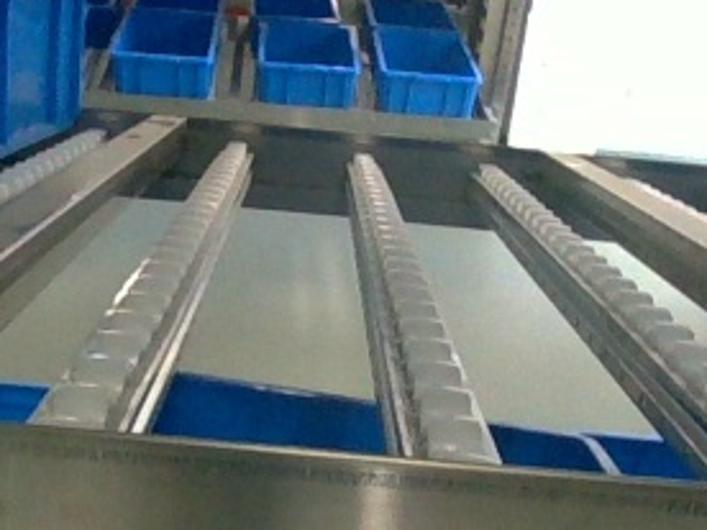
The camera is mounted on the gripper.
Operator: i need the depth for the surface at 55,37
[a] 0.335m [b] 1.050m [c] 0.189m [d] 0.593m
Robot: [b] 1.050m
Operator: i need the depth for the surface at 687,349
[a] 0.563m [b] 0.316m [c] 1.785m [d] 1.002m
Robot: [a] 0.563m
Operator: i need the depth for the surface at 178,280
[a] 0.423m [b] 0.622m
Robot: [b] 0.622m
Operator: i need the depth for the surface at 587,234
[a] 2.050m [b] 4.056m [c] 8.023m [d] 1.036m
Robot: [d] 1.036m
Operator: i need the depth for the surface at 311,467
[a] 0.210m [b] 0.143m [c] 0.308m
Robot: [c] 0.308m
